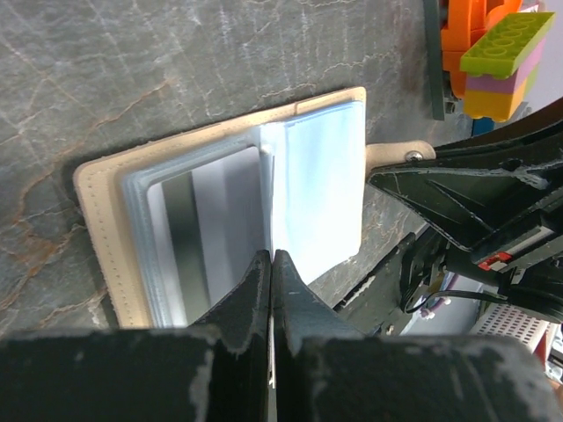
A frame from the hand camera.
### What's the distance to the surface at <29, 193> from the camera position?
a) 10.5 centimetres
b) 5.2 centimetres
a

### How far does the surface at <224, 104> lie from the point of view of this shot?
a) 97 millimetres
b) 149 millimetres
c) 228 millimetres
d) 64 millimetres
b

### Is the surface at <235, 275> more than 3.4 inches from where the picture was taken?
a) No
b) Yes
b

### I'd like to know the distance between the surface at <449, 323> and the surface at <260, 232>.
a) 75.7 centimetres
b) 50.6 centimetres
b

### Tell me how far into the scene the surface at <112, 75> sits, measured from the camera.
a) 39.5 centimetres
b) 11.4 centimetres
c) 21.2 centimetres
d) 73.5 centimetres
b

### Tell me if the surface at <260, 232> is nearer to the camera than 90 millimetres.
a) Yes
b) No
b

